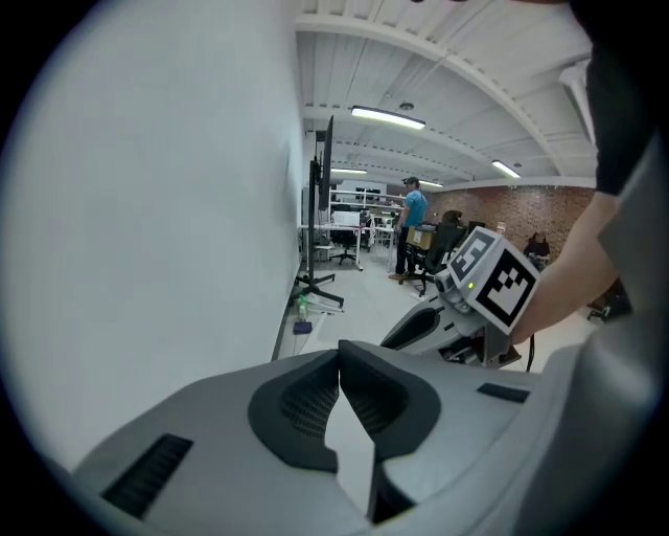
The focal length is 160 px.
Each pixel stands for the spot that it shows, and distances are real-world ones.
Going straight from the spot at pixel x=298, y=322 to the spot at pixel x=342, y=214 covers 1.95 metres.
The camera sees the spot at pixel x=222, y=332 at a depth of 0.41 metres.
The camera sees the spot at pixel x=298, y=322 at a depth of 1.32 metres.
As far as I can tell, the spot at pixel x=202, y=345 is 0.31 metres from the camera.
Looking through the camera, the spot at pixel x=297, y=329 is about 1.24 metres away.
Of the pair the spot at pixel x=447, y=154 and the spot at pixel x=285, y=241, the one farther out is the spot at pixel x=447, y=154.
